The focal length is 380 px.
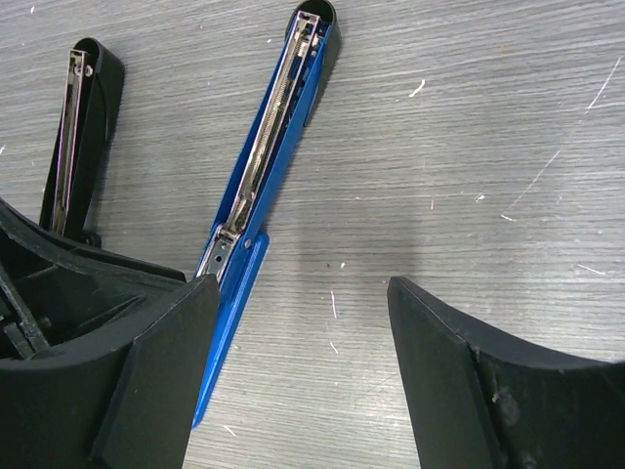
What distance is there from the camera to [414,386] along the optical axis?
115 mm

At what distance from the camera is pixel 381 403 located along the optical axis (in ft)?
0.748

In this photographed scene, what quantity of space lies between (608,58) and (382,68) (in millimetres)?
115

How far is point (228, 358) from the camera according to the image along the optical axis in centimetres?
25.8

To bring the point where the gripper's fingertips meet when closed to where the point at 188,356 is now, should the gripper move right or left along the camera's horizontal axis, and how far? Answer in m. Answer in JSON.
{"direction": "left", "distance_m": 0.034}

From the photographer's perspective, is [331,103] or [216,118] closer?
[331,103]

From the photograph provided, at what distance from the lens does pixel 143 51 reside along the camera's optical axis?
27.8 centimetres

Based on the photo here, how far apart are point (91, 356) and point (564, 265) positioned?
218 mm

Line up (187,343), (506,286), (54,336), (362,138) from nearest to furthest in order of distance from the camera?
(187,343), (54,336), (506,286), (362,138)

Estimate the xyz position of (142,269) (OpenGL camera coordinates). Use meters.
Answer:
(-0.093, -0.017, -0.216)

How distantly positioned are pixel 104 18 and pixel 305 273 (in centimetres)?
24.8

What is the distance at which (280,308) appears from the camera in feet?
0.810

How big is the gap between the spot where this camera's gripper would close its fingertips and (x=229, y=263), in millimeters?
90

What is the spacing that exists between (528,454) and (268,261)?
0.199m

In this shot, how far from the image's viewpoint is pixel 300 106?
224 millimetres

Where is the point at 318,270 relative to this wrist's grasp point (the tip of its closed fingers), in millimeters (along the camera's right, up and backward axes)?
(9, -2, -90)

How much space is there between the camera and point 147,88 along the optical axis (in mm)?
277

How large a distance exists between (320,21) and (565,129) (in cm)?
14.4

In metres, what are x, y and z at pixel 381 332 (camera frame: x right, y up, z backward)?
(0.044, -0.056, -0.228)

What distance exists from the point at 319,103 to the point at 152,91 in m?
0.127

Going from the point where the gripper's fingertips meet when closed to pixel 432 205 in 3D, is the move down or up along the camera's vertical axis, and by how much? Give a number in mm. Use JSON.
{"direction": "up", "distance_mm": 37}

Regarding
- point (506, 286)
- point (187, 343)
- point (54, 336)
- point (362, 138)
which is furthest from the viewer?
point (362, 138)

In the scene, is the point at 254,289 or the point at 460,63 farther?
the point at 254,289

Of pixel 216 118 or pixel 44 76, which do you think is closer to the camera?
pixel 216 118

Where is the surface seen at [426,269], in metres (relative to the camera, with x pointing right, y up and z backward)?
(0.069, -0.017, -0.221)

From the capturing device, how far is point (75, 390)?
6.0cm

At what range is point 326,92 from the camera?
238mm
